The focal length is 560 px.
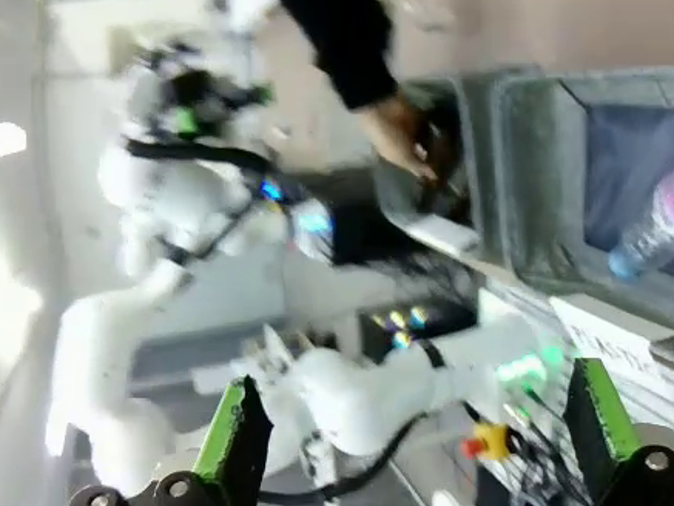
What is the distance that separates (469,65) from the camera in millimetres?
748

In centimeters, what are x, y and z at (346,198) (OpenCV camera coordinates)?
(3.0, -18.8, 192.9)

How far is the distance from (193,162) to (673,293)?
649mm

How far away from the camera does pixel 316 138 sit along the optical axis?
6.743ft

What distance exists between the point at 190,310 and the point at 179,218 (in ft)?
16.870

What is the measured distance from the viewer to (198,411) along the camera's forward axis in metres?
4.791

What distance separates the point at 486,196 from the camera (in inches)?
23.81

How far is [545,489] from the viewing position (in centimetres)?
88.1

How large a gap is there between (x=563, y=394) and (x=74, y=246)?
5668 mm

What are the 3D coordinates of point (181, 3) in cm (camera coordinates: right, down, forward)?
(-162.0, -248.5, 516.5)

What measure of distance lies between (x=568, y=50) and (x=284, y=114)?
1838 mm

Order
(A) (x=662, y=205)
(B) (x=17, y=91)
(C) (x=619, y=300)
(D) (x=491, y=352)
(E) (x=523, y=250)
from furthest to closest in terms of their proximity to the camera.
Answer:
(B) (x=17, y=91)
(D) (x=491, y=352)
(E) (x=523, y=250)
(C) (x=619, y=300)
(A) (x=662, y=205)

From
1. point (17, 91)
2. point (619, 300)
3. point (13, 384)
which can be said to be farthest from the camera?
point (17, 91)

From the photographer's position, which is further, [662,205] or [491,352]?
[491,352]

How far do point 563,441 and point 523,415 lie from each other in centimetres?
8.3

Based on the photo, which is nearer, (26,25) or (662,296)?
(662,296)

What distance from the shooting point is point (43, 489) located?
11.380ft

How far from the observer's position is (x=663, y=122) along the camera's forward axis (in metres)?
0.436

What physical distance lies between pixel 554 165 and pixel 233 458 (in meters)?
0.531

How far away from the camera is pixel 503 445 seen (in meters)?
0.995

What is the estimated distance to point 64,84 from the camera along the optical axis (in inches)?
198.25

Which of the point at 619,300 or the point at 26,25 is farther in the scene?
the point at 26,25

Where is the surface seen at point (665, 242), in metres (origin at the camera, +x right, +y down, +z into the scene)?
(0.273, -0.008, 0.414)
